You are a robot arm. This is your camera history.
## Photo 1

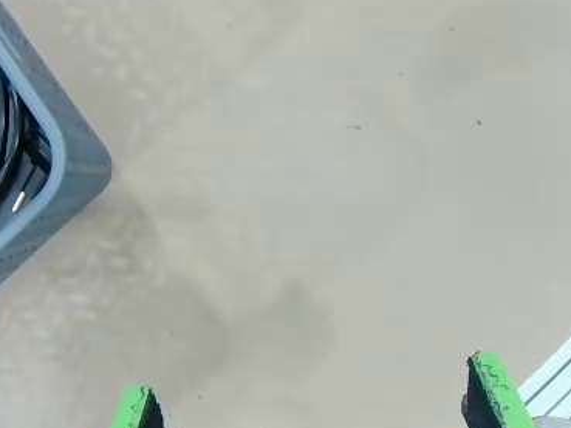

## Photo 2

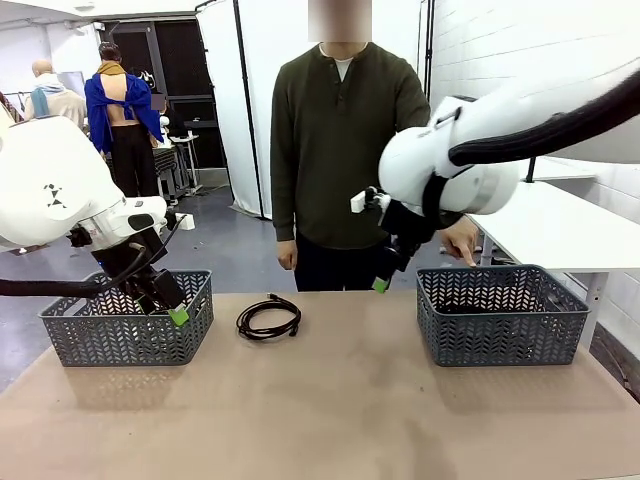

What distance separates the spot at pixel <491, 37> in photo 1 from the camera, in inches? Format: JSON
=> {"result_in": 13.2}
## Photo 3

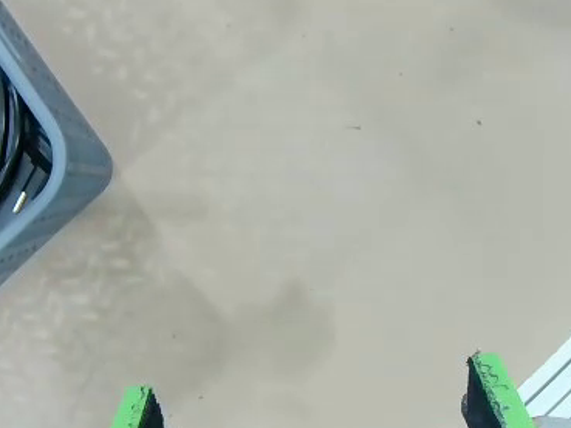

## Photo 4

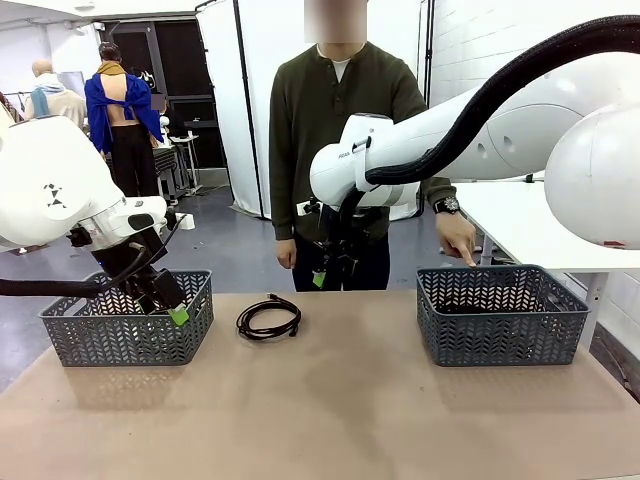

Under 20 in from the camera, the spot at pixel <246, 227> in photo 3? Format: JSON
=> {"result": true}
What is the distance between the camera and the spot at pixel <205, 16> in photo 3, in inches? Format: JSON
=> {"result_in": 12.6}
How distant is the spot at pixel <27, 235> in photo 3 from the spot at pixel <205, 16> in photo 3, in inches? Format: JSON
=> {"result_in": 6.7}
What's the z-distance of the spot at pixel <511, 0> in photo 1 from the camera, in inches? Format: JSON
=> {"result_in": 13.1}
